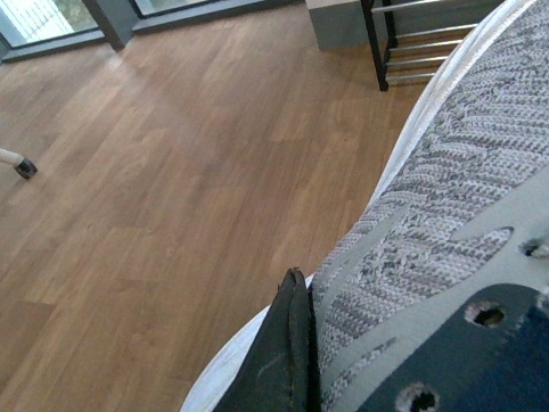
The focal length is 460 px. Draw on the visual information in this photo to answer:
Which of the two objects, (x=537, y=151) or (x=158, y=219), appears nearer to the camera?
(x=537, y=151)

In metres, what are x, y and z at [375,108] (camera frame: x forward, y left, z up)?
(0.957, -0.213, 0.206)

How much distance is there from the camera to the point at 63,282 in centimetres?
94.3

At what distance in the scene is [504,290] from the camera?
0.07m

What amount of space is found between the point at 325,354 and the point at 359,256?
22 mm

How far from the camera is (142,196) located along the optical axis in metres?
1.06

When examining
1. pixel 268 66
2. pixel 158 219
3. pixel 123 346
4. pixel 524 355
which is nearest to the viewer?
pixel 524 355

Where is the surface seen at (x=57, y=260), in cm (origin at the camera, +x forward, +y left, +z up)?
(100.6, 48.4, -12.0)

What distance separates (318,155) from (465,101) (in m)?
0.82

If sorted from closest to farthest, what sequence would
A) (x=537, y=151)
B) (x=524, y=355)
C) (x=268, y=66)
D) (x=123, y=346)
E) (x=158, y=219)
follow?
(x=524, y=355) < (x=537, y=151) < (x=123, y=346) < (x=158, y=219) < (x=268, y=66)

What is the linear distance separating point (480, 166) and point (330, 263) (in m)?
0.04

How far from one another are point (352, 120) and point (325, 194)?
21.5 centimetres

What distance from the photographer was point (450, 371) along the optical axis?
0.07 meters

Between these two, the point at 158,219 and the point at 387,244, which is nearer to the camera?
the point at 387,244

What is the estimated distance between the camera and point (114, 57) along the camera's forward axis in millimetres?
1819

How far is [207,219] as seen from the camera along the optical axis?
35.94 inches

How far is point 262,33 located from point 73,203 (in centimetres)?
80.3

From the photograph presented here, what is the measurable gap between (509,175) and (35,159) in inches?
61.28

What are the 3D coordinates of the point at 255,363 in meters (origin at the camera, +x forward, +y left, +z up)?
(0.072, 0.003, -0.025)

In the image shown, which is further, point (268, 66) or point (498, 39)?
point (268, 66)

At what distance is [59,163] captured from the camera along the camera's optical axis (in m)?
1.34

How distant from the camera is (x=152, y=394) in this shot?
702mm

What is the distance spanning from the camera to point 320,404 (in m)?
0.07
